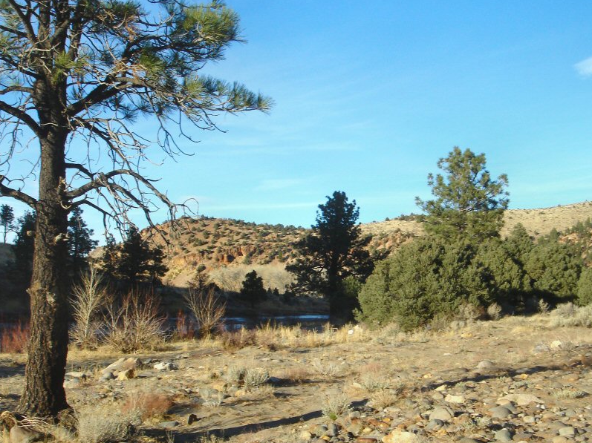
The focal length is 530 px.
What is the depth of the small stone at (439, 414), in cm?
721.5
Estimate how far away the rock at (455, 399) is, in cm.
805.5
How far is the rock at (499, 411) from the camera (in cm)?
739.8
